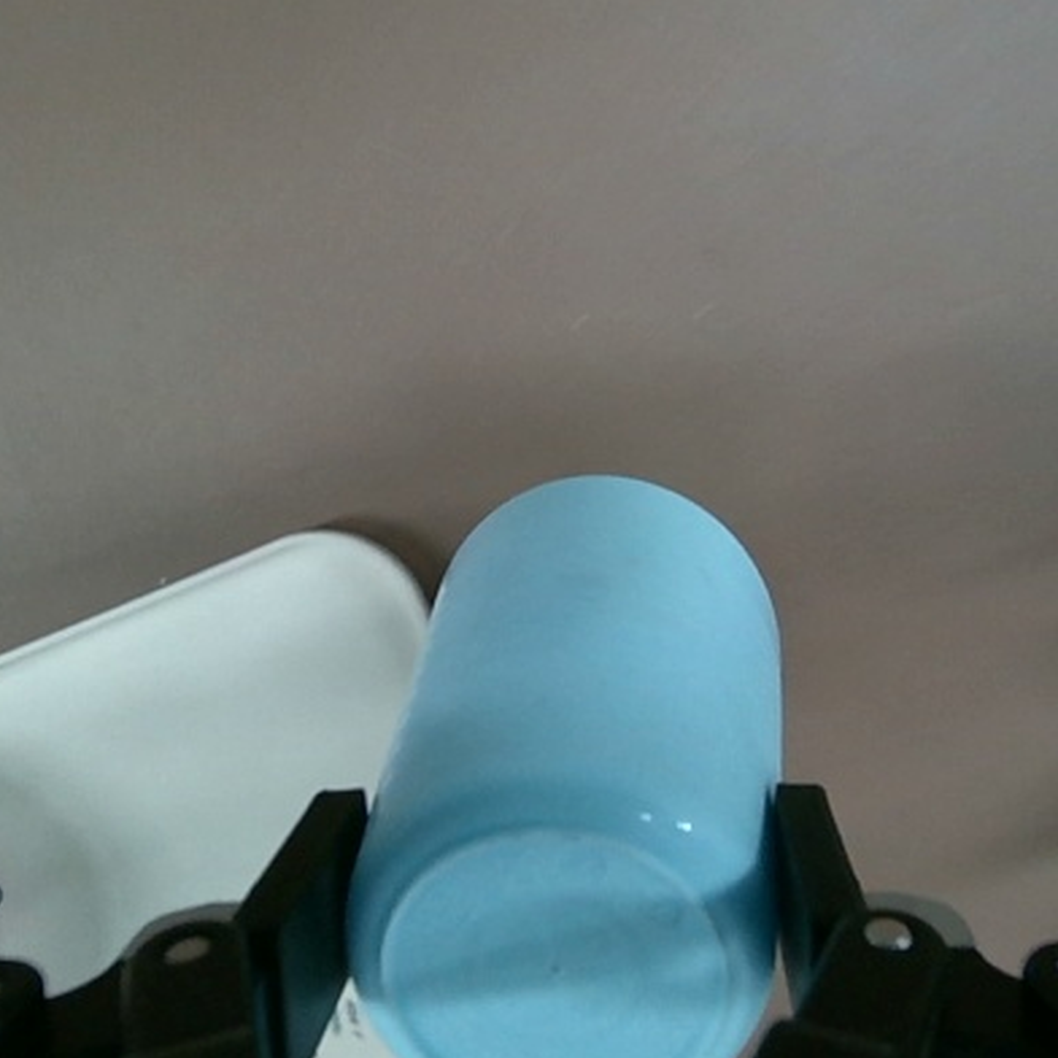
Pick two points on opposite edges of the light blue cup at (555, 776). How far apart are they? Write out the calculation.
True span ≈ 5.3 cm
Opposite edges: (384, 773), (775, 780)
Span in the image = sqrt((775 - 384)^2 + (780 - 773)^2) = 391 px
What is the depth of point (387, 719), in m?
0.355
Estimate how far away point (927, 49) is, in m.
0.319
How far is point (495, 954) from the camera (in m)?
0.124
